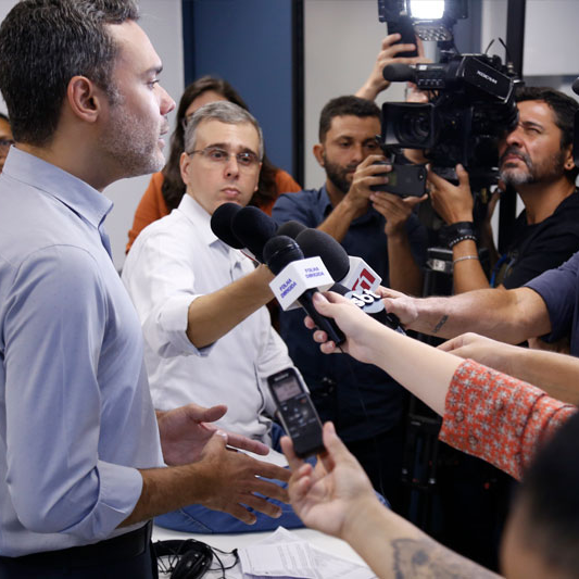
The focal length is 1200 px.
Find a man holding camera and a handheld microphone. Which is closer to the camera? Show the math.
Man holding camera: at (384, 253), depth ≈ 294.6 cm
Handheld microphone: at (299, 280), depth ≈ 177.4 cm
Compare the depths: 177.4 < 294.6
Answer: handheld microphone
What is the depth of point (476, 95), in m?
2.67
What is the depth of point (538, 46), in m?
3.76
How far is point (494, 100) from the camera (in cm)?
267.6
